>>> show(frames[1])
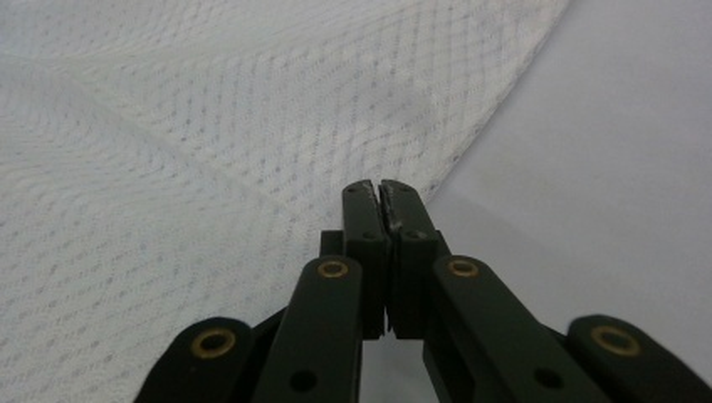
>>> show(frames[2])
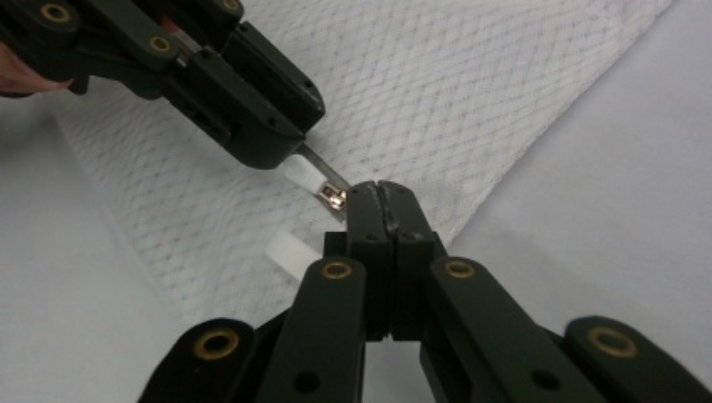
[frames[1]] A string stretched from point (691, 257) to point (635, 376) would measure 0.081 metres.
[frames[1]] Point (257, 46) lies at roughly 0.162 metres from the camera.
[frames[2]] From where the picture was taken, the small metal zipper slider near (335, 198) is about 0.132 metres away.
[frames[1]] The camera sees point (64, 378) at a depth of 0.101 metres.
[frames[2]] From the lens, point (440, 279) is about 0.065 metres away.
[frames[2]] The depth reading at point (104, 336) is 0.143 metres.
